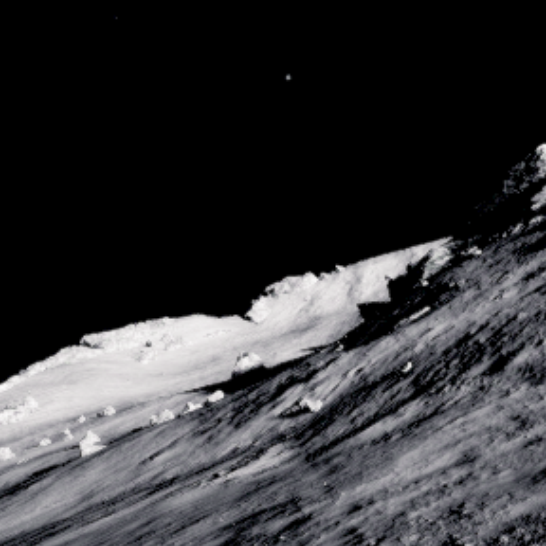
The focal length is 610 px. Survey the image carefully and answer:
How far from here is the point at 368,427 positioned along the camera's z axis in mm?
17487

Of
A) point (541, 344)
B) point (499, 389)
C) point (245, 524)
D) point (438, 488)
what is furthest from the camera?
point (541, 344)

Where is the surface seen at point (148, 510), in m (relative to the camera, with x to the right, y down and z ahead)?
(-3.26, 6.63, 17.37)

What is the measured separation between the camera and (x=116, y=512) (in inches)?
778

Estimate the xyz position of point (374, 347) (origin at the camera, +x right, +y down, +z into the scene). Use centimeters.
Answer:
(580, 432, 3325)

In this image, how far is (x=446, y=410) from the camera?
1558cm

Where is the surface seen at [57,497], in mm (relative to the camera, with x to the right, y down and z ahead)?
(-9935, 10896, 30997)

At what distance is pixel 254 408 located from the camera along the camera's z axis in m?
31.6

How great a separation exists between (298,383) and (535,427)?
73.8 ft

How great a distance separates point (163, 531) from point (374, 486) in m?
4.93

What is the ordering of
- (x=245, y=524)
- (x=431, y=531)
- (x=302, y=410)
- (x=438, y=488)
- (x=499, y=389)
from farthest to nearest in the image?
(x=302, y=410) → (x=499, y=389) → (x=245, y=524) → (x=438, y=488) → (x=431, y=531)

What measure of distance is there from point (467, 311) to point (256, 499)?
71.4 ft

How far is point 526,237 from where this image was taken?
48.0m

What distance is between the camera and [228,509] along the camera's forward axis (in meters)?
12.8

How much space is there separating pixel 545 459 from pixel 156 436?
3051 cm

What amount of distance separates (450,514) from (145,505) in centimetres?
1435

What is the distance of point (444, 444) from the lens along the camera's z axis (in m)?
11.5

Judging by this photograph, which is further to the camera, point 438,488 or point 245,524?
point 245,524

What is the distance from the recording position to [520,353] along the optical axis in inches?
720

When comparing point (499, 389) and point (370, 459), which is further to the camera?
point (499, 389)

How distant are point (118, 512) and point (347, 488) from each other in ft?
37.1

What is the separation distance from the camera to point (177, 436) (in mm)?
33190

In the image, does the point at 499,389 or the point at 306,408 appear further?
the point at 306,408
